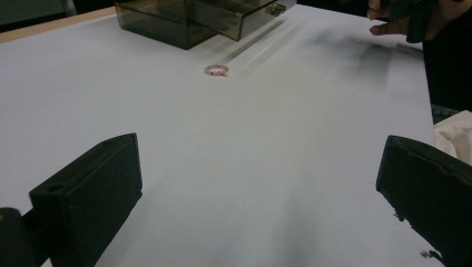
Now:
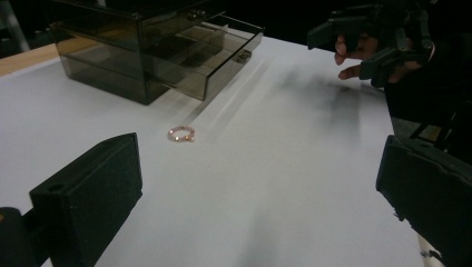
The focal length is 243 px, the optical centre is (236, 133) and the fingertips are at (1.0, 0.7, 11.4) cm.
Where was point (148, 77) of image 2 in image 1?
[190, 21]
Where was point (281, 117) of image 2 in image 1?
[310, 64]
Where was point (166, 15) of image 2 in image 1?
out of view
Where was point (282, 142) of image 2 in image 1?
[309, 82]
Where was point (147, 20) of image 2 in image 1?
out of view
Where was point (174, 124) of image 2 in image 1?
[210, 63]
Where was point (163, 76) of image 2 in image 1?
[203, 20]
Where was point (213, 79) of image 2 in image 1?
[248, 20]
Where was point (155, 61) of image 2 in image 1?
[197, 4]
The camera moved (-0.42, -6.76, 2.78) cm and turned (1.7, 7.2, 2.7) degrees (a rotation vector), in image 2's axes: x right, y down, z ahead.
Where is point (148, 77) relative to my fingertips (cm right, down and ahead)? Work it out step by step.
In image 1: (190, 21)
Lens distortion: small
With the camera's turn undone = (190, 21) rotated by (-1.7, -7.2, -2.7) degrees = (153, 29)
Parallax in y = 29 - 77 = -48 px
Pixels from centre = 29 - 133 = -104 px
Depth = (focal length * move down - pixels from centre * move ahead) / parallax = (243 * (-6.76) - (-104) * 2.78) / (-48) = (-1642.68 - (-289.12)) / (-48) = -1353.56 / (-48) = 28.2 cm
Right of the camera = (x - centre x) * depth / focal length = (148 - 236) * 28.2 / 243 = -10.2 cm
Down from the camera = (y - centre y) * depth / focal length = (77 - 133) * 28.2 / 243 = -6.5 cm
From the fingertips = (right, down, depth) - fingertips = (-10.2, -6.5, 28.2) - (1.0, 0.7, 11.4) = (-11.2, -7.2, 16.8) cm
Between the fingers? no
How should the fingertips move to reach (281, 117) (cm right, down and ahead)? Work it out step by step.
In image 1: (310, 64)
Lens distortion: small
With the camera's turn undone = (310, 64) rotated by (-1.7, -7.2, -2.7) degrees = (274, 71)
Parallax in y = 71 - 117 = -46 px
Pixels from centre = 71 - 133 = -62 px
Depth = (focal length * move down - pixels from centre * move ahead) / parallax = (243 * (-6.76) - (-62) * 2.78) / (-46) = (-1642.68 - (-172.36)) / (-46) = -1470.32 / (-46) = 32.0 cm
Right of the camera = (x - centre x) * depth / focal length = (281 - 236) * 32.0 / 243 = 5.9 cm
Down from the camera = (y - centre y) * depth / focal length = (117 - 133) * 32.0 / 243 = -2.1 cm
From the fingertips = (right, down, depth) - fingertips = (5.9, -2.1, 32.0) - (1.0, 0.7, 11.4) = (4.9, -2.8, 20.6) cm
Between the fingers? no
